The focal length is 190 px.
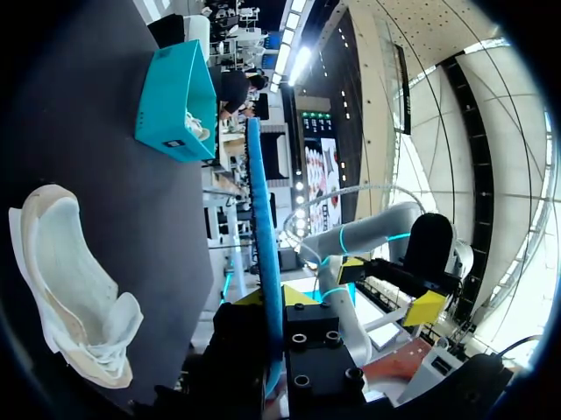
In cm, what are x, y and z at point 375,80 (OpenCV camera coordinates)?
(310.0, -427.6, 415.6)

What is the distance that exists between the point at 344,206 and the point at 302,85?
5.189 metres

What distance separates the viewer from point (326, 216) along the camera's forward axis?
20.955 feet

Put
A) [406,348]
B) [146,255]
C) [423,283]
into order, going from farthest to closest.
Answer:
[406,348]
[146,255]
[423,283]

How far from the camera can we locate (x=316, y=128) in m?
6.357

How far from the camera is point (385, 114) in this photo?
4.311 metres

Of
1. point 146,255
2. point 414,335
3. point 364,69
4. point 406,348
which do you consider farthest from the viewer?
point 364,69

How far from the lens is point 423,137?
3.485 meters

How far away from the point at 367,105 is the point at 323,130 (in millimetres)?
2075

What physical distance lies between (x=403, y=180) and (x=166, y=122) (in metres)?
5.620

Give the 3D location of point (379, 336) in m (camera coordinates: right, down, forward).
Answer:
(1.666, 2.004, 2.217)

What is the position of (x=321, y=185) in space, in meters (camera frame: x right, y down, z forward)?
(1.541, -1.067, 6.512)

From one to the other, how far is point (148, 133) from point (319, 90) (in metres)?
7.894

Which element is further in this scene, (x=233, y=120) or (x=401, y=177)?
(x=401, y=177)

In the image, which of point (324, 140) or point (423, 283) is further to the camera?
point (324, 140)

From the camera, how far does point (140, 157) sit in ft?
1.151

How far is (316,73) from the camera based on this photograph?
5887 mm

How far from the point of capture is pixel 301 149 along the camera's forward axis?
6.422 m

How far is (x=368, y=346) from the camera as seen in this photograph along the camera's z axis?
0.365m

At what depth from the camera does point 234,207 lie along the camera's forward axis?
247.4cm

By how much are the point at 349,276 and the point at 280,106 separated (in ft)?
24.787

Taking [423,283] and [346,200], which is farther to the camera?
[346,200]

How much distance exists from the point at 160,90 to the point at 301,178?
643.4cm
